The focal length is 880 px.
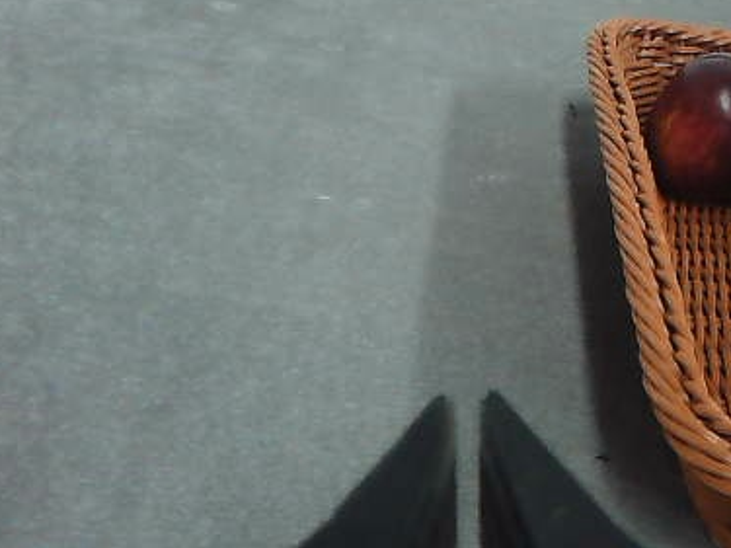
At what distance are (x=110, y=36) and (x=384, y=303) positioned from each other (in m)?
0.246

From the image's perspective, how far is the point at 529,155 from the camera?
0.417 m

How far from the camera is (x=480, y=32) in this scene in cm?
53.5

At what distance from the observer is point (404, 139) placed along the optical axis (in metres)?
0.418

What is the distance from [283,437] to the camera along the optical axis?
0.879 feet

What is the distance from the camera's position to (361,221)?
1.184 feet

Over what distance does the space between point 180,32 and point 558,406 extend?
311mm

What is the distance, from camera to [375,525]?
9.0cm

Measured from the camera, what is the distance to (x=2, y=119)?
394mm

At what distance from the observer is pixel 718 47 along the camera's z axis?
16.00 inches

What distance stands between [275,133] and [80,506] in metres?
0.208

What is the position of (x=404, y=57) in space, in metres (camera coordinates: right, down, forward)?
(0.021, -0.122, 0.492)

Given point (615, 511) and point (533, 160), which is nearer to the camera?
point (615, 511)

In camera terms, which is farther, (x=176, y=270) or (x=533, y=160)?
(x=533, y=160)

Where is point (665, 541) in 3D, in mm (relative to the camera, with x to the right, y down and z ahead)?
(84, 75, 247)

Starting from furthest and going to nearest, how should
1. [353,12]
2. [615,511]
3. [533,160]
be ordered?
[353,12], [533,160], [615,511]

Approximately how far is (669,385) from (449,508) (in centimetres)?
12.3
